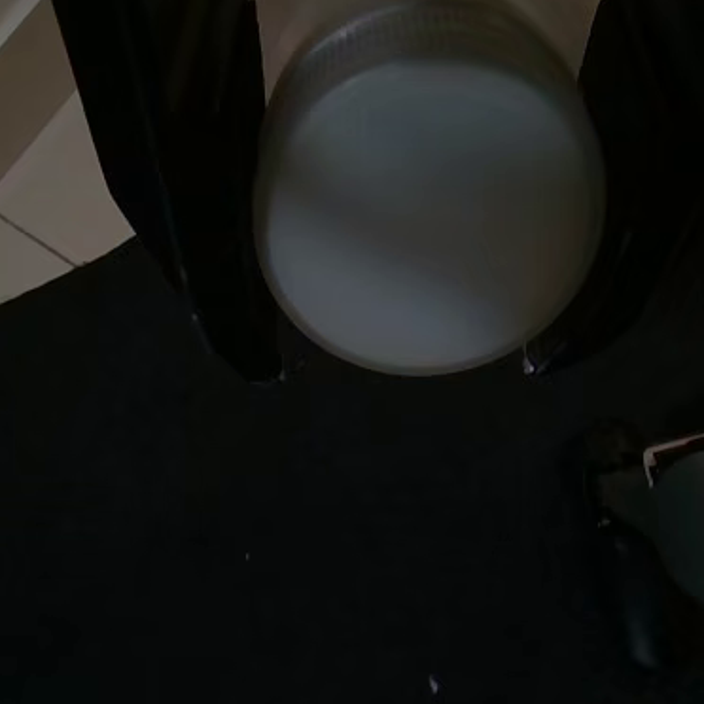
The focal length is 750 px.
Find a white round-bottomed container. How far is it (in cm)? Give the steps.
Location: (426, 203)
Edge pixels: (256, 184), (602, 184)
Span in pixels = 602 - 256 = 346 px
Physical span ~ 3.5 cm
Distance = focal length * physical span / span in pixels = 750 * 3.5 / 346 = 7.6 cm
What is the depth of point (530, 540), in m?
0.553
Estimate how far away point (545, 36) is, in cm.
7.3
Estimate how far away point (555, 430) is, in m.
0.572
